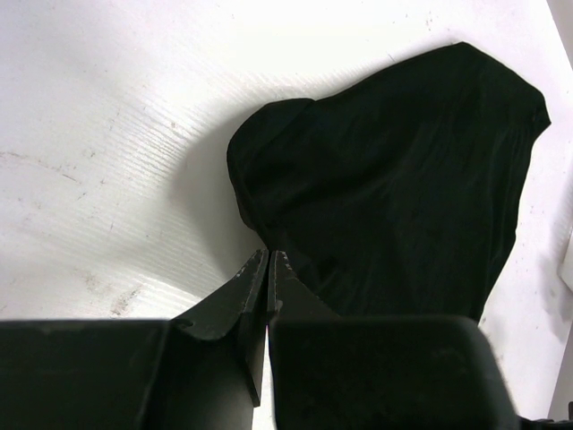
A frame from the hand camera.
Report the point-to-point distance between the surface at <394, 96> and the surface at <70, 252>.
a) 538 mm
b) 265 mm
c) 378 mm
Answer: b
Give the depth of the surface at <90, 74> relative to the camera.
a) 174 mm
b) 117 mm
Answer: a
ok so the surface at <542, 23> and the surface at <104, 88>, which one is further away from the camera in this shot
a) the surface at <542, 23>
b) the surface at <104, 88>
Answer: a
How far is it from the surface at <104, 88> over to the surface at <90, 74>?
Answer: 8 mm
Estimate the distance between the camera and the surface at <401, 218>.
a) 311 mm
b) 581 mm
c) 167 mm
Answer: a
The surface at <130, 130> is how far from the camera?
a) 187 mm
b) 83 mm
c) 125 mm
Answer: a
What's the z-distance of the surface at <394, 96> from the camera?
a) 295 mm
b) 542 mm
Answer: a
